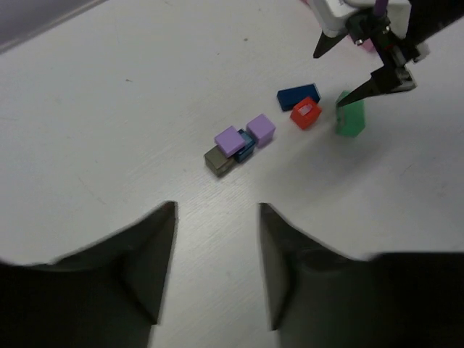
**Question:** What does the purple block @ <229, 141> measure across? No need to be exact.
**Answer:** 3 centimeters.

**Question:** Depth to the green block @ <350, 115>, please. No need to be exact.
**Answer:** 40 centimeters.

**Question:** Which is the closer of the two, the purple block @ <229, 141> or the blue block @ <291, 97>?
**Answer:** The purple block.

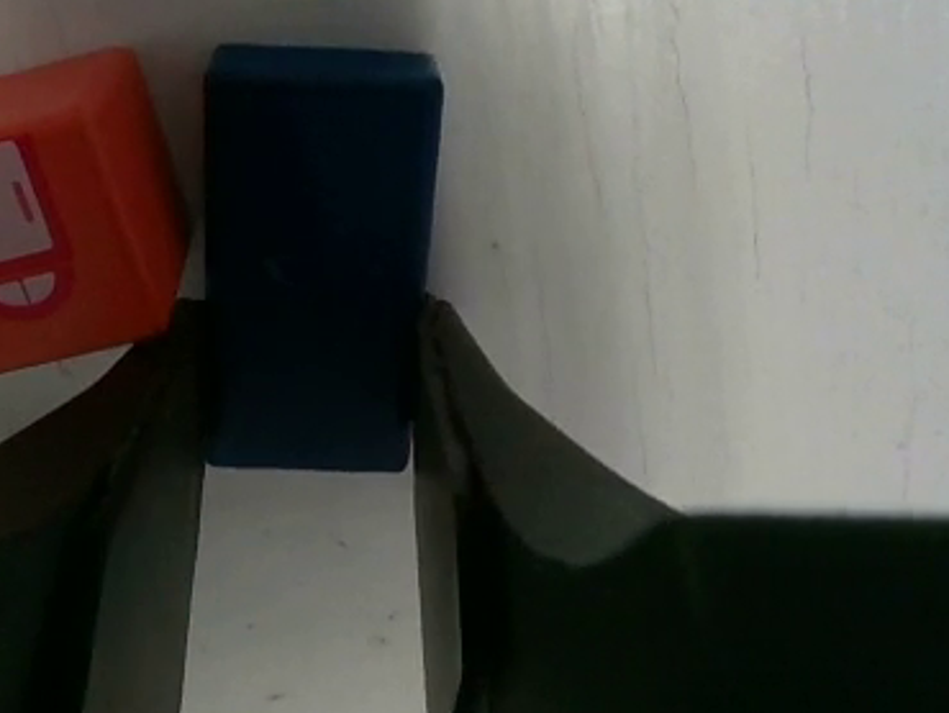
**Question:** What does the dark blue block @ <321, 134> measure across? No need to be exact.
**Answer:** 3 centimeters.

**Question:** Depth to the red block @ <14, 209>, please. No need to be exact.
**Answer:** 11 centimeters.

